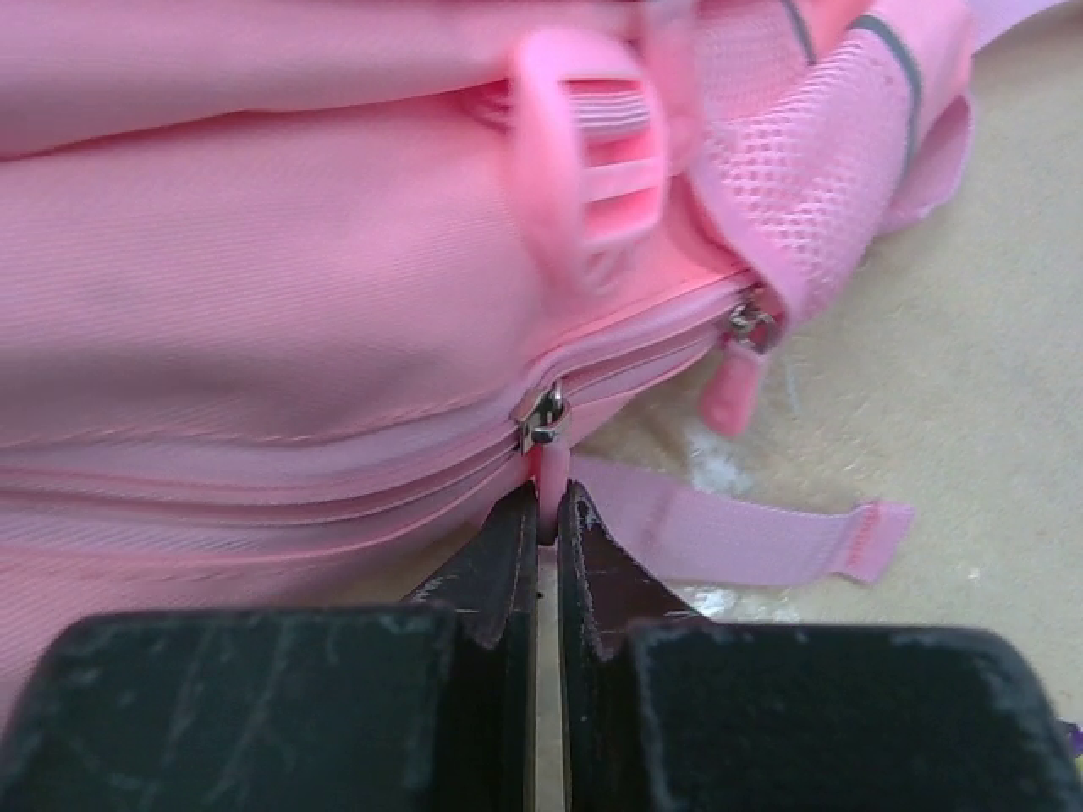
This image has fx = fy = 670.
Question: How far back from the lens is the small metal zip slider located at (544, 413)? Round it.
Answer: Depth: 5 inches.

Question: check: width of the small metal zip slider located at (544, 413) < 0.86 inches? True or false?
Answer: true

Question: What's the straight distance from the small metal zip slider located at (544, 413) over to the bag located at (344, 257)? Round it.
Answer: Somewhere around 2 inches.

